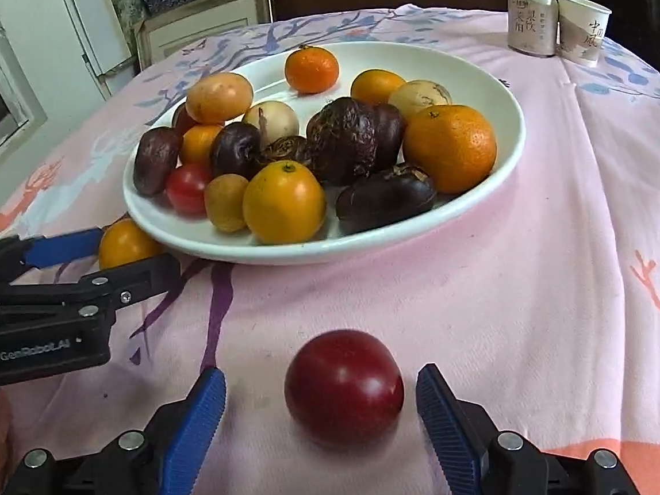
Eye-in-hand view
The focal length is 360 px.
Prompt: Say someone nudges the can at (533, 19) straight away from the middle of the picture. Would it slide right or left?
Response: right

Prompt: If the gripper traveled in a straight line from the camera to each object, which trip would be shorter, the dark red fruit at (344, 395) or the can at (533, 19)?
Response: the dark red fruit

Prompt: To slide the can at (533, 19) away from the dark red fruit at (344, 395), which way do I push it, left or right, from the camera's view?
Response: right

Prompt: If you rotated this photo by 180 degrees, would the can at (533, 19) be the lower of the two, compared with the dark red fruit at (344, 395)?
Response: yes

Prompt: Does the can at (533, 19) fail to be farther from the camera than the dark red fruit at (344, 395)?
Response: no

